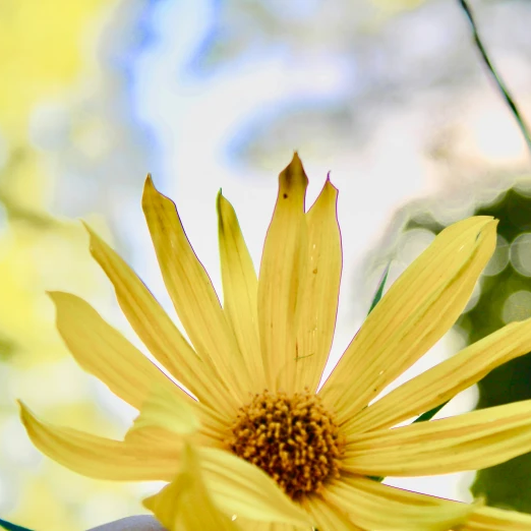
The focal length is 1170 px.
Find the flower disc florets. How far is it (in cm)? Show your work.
Position in the image: (289, 440)
Endpoints: (241, 408), (339, 475)
Apparent size = sqrt((339 - 241)**2 + (475 - 408)**2) = 119 px
True size ~ 1.6 cm
Depth = focal length * true size / apparent size = 1170 * 1.6 / 119 = 15.7 cm
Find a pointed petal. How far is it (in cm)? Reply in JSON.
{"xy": [466, 438], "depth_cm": 14.1}
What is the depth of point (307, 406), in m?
0.160
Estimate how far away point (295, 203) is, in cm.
15.4
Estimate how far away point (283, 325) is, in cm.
15.7
